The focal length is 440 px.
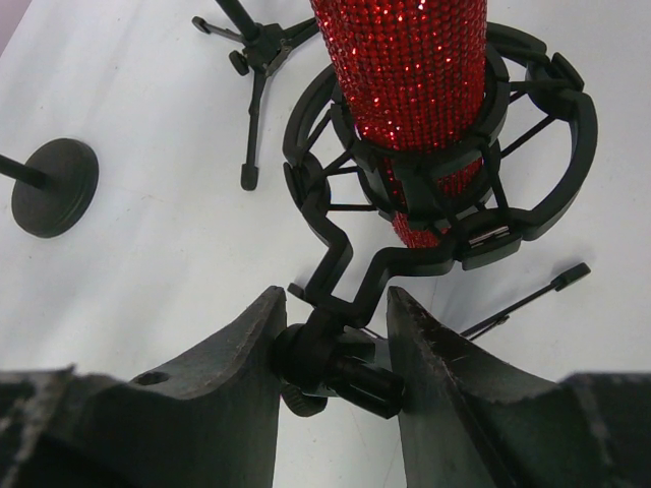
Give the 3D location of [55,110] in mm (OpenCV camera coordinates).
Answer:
(-317, -157, 520)

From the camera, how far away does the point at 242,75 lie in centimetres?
39.1

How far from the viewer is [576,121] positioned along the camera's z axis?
0.126 meters

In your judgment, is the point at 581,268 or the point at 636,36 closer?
the point at 581,268

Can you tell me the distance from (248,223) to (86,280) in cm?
18.1

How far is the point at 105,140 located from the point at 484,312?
0.417m

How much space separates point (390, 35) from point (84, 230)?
17.09 inches

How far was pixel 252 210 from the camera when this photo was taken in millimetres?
373

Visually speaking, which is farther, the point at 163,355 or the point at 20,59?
the point at 20,59

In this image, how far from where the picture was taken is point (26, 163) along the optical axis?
0.483 m

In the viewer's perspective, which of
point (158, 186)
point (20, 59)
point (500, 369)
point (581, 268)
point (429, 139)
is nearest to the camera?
point (500, 369)

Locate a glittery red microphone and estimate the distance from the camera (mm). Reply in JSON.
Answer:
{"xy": [408, 71], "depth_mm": 103}

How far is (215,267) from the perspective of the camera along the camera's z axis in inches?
14.64

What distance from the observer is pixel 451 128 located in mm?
120

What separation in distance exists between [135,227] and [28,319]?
0.149 metres

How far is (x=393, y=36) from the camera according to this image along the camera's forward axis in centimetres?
9.6

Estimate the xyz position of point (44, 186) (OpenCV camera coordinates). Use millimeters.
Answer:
(-292, -60, 460)

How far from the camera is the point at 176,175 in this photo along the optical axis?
41.8cm
